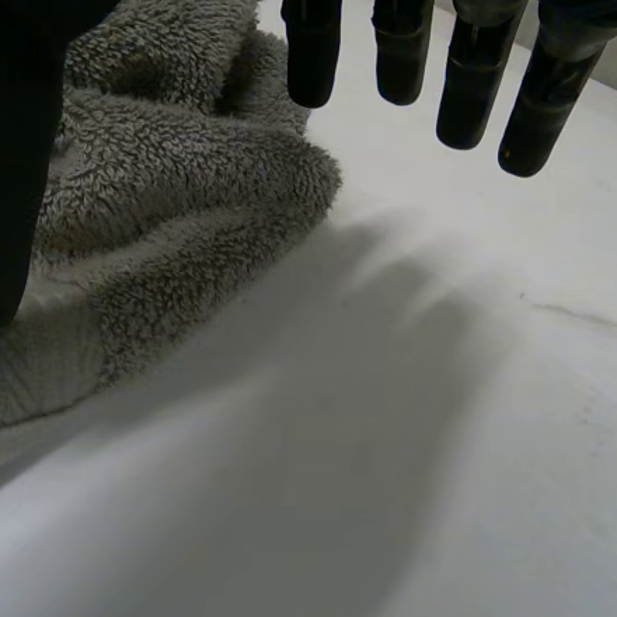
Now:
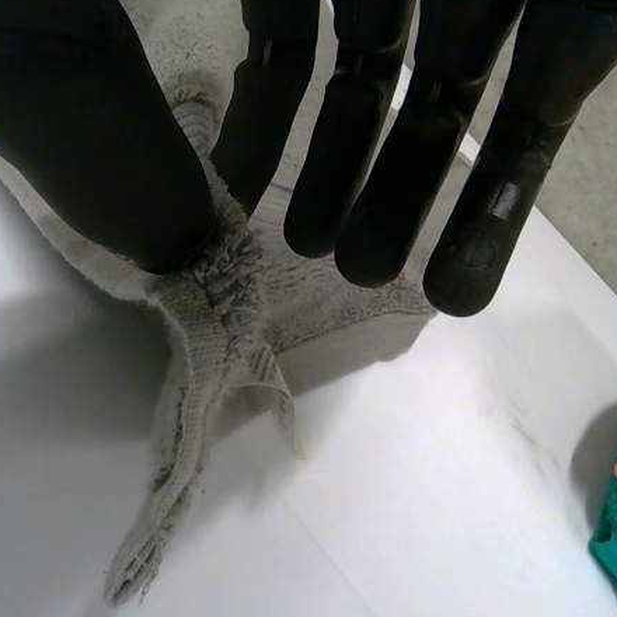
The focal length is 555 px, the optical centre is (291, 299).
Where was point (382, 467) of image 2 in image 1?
out of view
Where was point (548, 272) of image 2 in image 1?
out of view
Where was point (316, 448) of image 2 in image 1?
out of view
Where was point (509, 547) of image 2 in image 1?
out of view
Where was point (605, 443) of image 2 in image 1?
out of view
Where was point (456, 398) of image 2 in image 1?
out of view
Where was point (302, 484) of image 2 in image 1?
out of view
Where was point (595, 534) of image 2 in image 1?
out of view
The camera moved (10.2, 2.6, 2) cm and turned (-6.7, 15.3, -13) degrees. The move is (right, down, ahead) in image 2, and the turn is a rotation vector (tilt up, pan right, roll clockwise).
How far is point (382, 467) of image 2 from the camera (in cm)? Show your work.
Match in image 1: out of view, so can't triangulate
Depth by eye ≈ 21.6 cm
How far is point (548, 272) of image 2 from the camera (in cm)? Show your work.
Match in image 1: out of view, so can't triangulate
Depth by eye ≈ 49.1 cm
